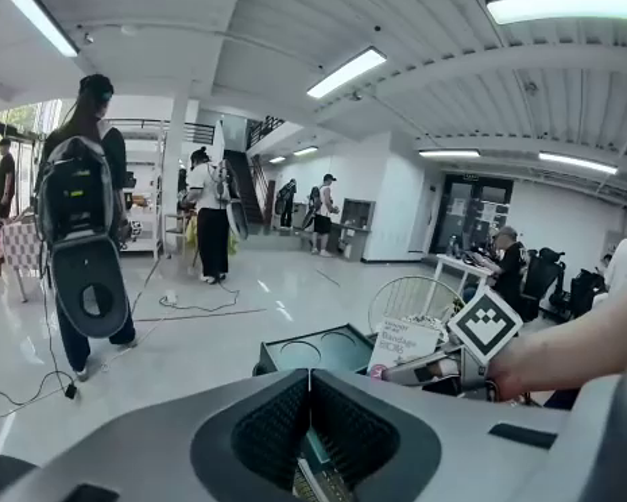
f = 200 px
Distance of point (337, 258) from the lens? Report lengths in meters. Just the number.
4.18
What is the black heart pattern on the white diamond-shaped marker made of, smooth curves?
No, its heart-like pattern is white, blocky squares on black.
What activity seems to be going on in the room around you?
Several people wearing backpack-like gear seem to be working at different stations in a large room, perhaps collecting robot training data.
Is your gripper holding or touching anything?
I can't tell for sure, but some small items are visible in the opening between the gripper's dark, textured inner surfaces.
